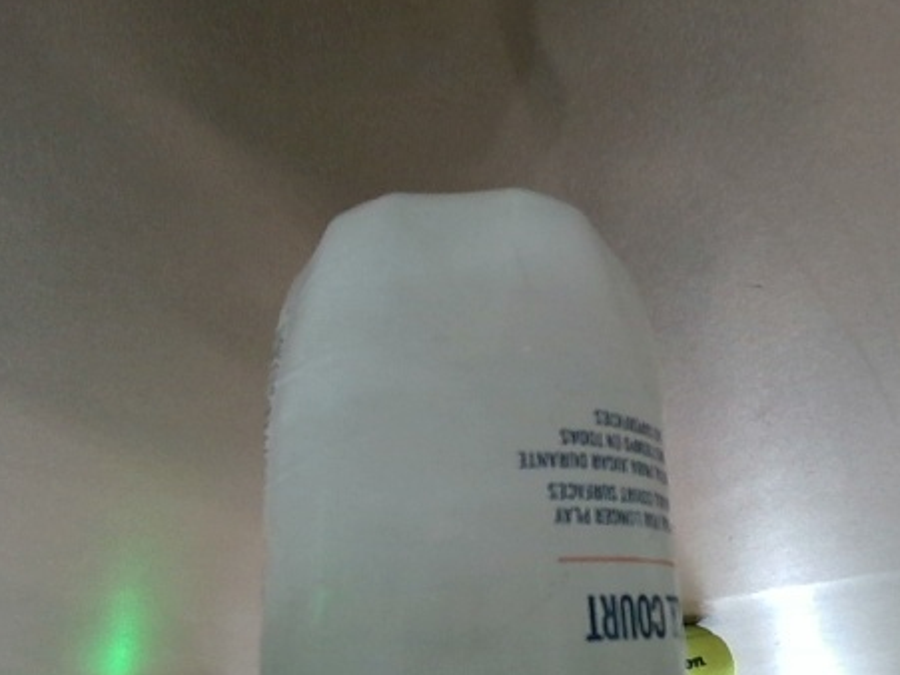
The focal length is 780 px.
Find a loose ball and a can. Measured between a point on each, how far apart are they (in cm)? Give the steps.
Loose ball: pixel (705, 670), depth ≈ 59.4 cm
Can: pixel (465, 544), depth ≈ 10.5 cm
Offset in the image plane ≈ 21.6 cm
Depth offset = 59.4 − 10.5 = 48.9 cm
Distance = √(offset in the image plane² + depth offset²) = √(21.6² + 48.9²) = 53.5 cm
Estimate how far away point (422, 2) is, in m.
0.147
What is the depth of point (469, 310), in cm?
11.7
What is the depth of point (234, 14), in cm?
14.5
